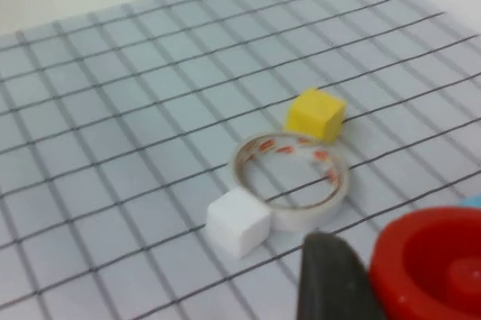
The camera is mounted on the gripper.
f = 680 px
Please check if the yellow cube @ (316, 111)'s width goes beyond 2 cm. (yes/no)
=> Yes.
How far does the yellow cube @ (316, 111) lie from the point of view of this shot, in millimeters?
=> 548 mm.
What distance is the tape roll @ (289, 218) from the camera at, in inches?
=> 19.1 in.
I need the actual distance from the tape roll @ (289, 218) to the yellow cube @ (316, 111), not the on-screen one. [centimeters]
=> 10.4 cm.
